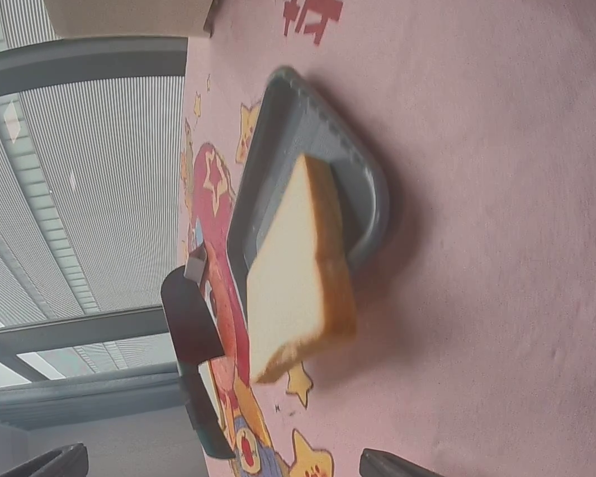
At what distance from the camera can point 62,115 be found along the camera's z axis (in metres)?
0.641

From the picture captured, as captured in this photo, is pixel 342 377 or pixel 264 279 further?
pixel 264 279

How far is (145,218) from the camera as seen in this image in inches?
42.29

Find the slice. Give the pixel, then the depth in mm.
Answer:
(298, 273), 113 mm

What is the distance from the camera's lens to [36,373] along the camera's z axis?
4.997 ft

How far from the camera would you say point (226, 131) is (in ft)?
0.891

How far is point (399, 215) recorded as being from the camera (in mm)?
103

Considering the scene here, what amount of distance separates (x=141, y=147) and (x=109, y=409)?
277.5cm

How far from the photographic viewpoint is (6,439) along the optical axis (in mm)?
1637

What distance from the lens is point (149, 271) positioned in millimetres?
1327

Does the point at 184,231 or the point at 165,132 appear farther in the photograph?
the point at 165,132

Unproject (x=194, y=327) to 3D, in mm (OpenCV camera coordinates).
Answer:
(-133, 115, 349)

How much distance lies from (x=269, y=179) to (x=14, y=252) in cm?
130.8

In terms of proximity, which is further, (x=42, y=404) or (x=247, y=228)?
(x=42, y=404)

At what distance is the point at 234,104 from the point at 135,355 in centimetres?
231.5

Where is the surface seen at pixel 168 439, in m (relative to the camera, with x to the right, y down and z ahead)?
(-1.589, 2.570, 2.880)

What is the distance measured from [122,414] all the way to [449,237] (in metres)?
3.895

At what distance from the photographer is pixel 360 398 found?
119 mm
